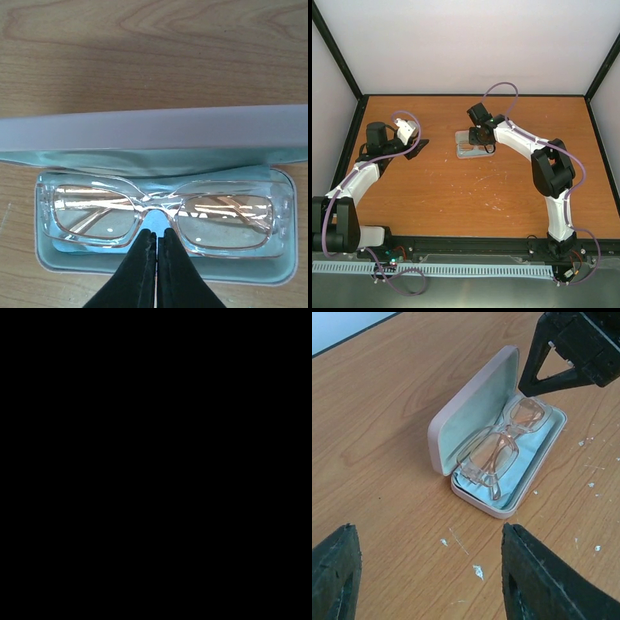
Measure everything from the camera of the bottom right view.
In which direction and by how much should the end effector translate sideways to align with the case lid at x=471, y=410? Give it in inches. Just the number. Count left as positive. -1.6
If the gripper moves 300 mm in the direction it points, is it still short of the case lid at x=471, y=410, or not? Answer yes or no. No
